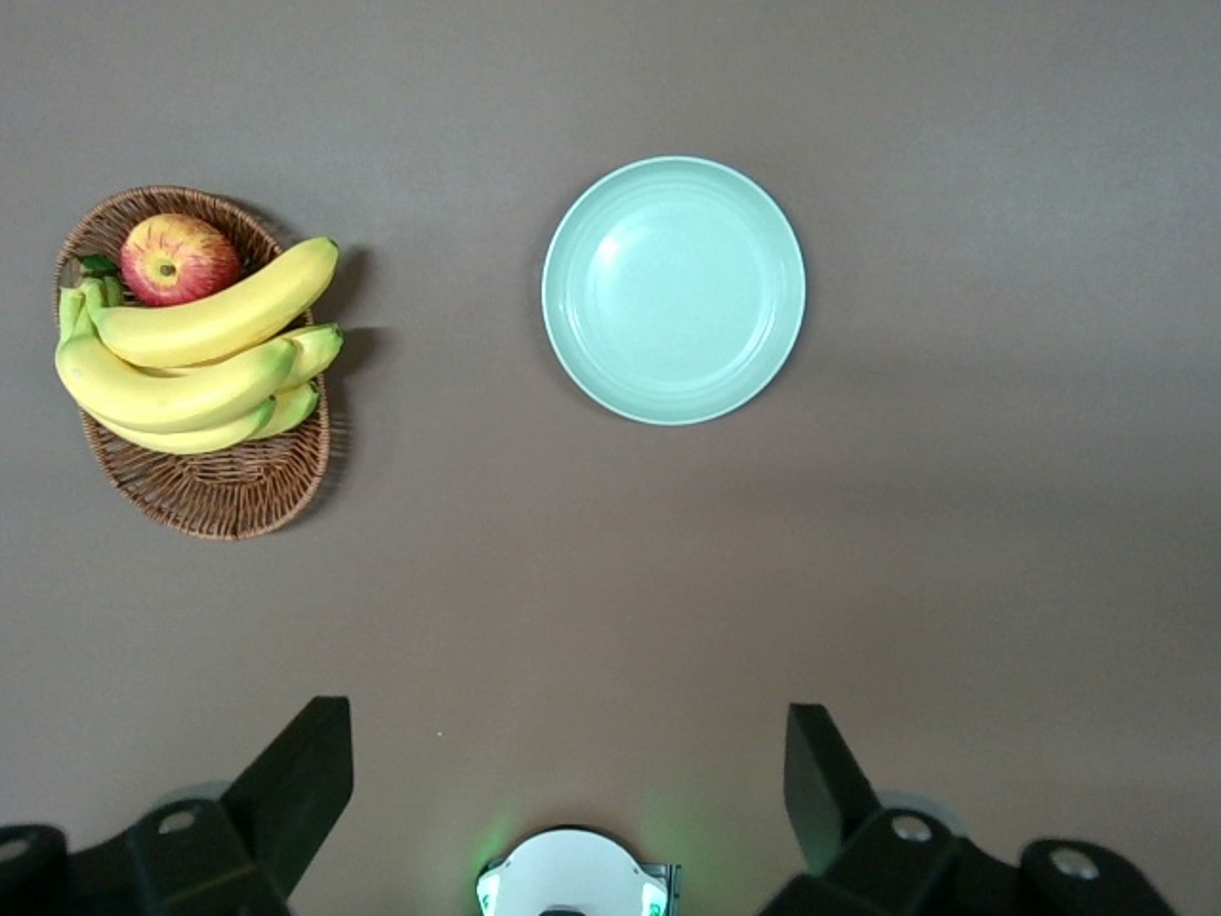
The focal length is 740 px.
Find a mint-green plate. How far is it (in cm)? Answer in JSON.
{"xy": [674, 292], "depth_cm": 57.9}
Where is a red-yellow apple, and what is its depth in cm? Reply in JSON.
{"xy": [180, 258], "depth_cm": 52.0}
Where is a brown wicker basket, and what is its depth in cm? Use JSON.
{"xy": [212, 489], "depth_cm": 63.0}
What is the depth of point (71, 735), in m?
0.72
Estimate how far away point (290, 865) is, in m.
0.12
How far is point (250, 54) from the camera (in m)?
0.55
